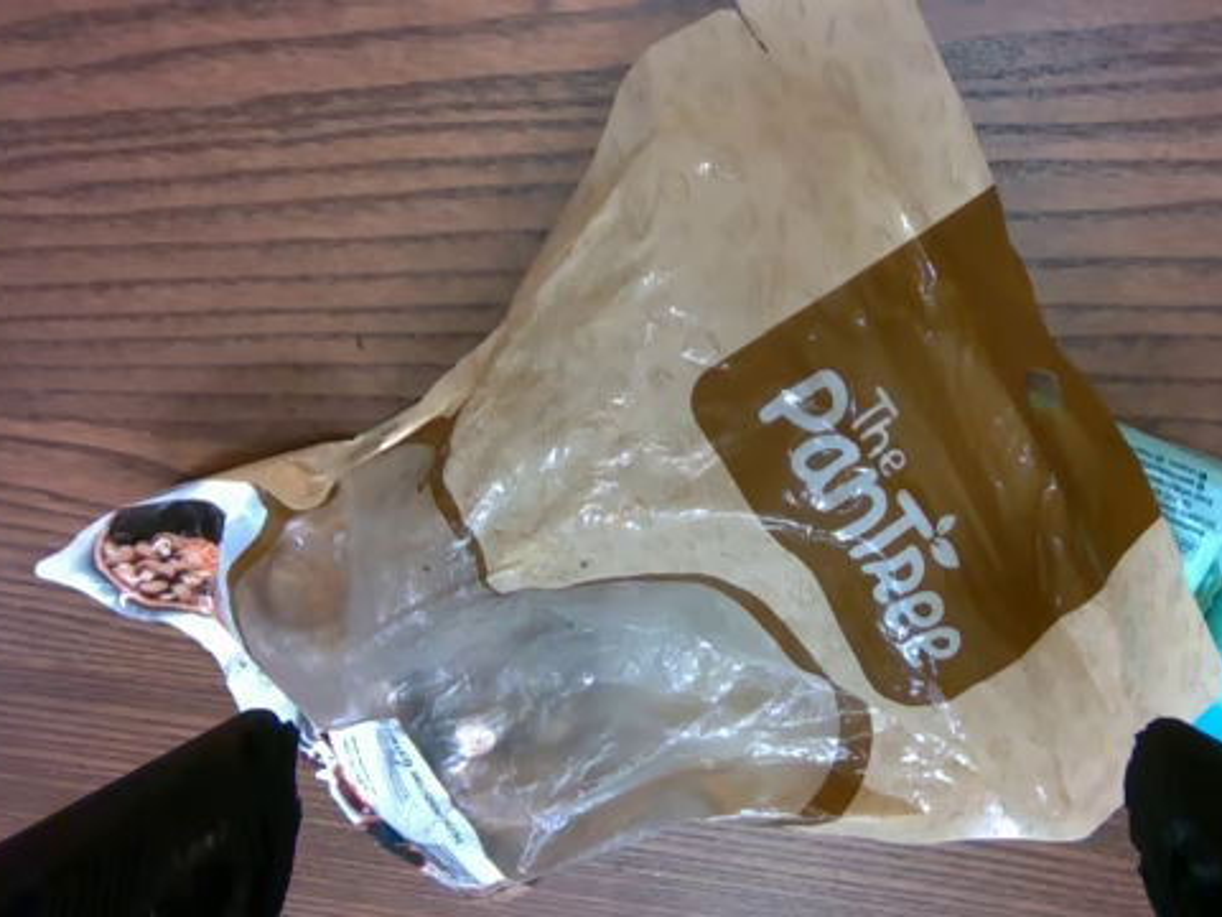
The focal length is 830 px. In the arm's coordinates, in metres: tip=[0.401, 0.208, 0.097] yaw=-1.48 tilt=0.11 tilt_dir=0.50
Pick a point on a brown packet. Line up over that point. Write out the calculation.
Brown packet: at (737, 569)
Spot straight below the gripper: (746, 574)
Offset right in the picture ~ -0.001 m
Offset up in the picture ~ 0.000 m
Picture right, in the arm's axes = (cos(yaw), sin(yaw)) = (cos(-1.48), sin(-1.48)) = (0.091, -0.996)
Picture up, in the arm's axes = (-sin(yaw), cos(yaw)) = (0.996, 0.091)
Move = offset right * picture right + offset up * picture up = -0.001 * (0.091, -0.996) + 0.000 * (0.996, 0.091) = (0.000, 0.001) m
Goal = tip + move = (0.401, 0.208) + (0.000, 0.001) = (0.401, 0.209) m
Length of the move = sqrt(0.000**2 + 0.001**2) = 0.001 m
Lined up before moving (within 0.02 m)? 0.001 < 0.02, so yes
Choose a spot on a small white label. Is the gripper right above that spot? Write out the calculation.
Small white label: at (388, 773)
Spot straight below the gripper: (746, 574)
Offset right in the picture ~ -0.081 m
Offset up in the picture ~ -0.066 m
Picture right, in the arm's axes = (cos(yaw), sin(yaw)) = (cos(-1.48), sin(-1.48)) = (0.091, -0.996)
Picture up, in the arm's axes = (-sin(yaw), cos(yaw)) = (0.996, 0.091)
Move = offset right * picture right + offset up * picture up = -0.081 * (0.091, -0.996) + (-0.066) * (0.996, 0.091) = (-0.073, 0.075) m
Goal = tip + move = (0.401, 0.208) + (-0.073, 0.075) = (0.328, 0.283) m
Length of the move = sqrt((-0.073)**2 + 0.075**2) = 0.105 m
Lined up (within 0.02 m)? 0.105 >= 0.02, so no
